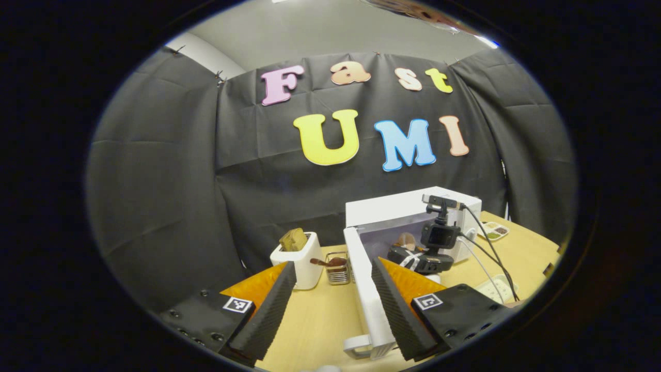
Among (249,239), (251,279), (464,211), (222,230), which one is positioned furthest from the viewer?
(249,239)

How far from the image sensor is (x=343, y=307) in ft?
1.207

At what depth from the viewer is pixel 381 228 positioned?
40.7 cm

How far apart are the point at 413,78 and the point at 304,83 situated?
76.9cm

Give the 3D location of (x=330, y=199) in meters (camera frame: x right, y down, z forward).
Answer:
(0.001, 0.058, 0.803)

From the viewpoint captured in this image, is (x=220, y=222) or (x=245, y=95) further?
(x=245, y=95)

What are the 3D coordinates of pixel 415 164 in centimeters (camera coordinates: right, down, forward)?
(47.7, -15.2, 82.1)

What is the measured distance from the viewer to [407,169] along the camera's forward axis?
82.1 centimetres

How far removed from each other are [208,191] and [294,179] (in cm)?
45.2

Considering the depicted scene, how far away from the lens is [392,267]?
0.121 meters

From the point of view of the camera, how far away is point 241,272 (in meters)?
0.714

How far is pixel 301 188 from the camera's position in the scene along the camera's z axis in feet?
2.602

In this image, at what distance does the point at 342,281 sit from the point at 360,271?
1.113ft

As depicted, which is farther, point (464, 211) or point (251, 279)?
point (464, 211)

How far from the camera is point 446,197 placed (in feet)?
1.509

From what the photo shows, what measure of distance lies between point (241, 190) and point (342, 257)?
24.19 inches

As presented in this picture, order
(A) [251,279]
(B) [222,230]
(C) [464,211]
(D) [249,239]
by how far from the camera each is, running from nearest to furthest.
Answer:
(A) [251,279] → (C) [464,211] → (B) [222,230] → (D) [249,239]

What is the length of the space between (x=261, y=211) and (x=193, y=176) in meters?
0.405

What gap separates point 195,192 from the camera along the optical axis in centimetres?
58.4

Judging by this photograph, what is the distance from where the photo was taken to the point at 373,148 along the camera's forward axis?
0.815 meters

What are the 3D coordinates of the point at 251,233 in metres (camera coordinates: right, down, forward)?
(-0.422, 0.271, 0.784)

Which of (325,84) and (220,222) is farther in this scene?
(325,84)

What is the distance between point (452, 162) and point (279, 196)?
3.382ft
